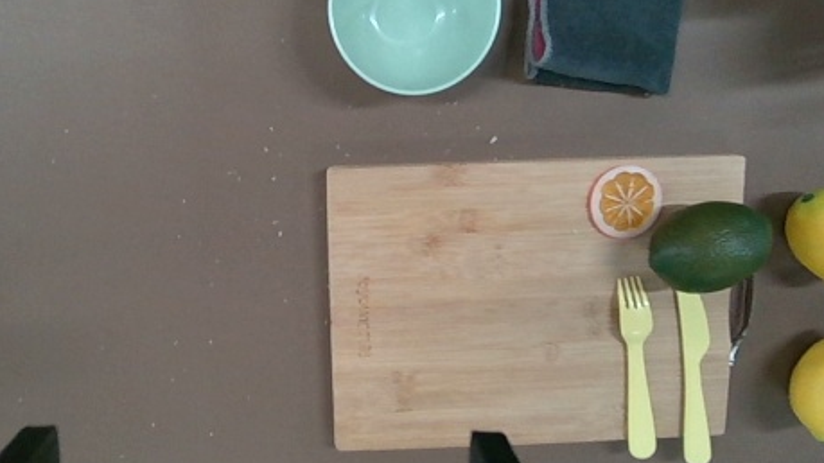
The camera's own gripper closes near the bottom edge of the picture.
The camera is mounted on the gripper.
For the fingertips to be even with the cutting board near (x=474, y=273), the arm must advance 0.384 m.
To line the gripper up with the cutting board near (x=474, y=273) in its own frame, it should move 0.140 m to the right and 0.047 m down.
